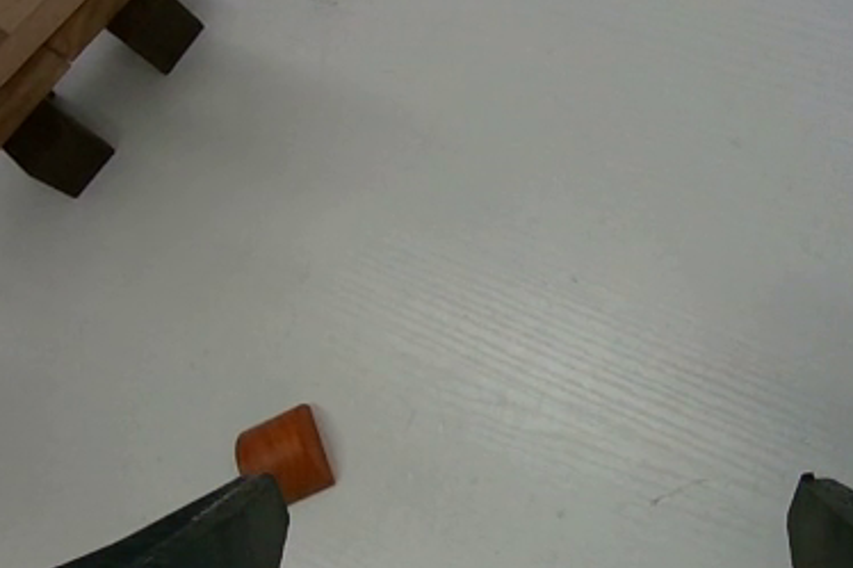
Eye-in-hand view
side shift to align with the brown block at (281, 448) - 9.8 cm to the left
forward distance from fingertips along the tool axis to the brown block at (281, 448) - 12.6 cm
